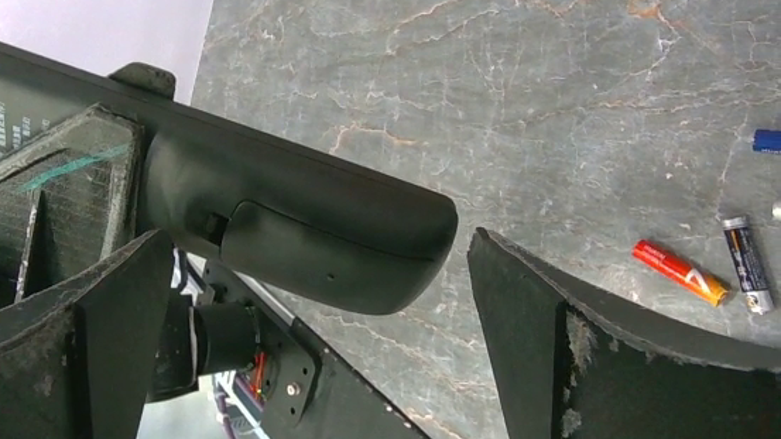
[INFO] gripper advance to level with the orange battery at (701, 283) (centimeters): 4.1
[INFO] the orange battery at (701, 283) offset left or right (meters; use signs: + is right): 0.178
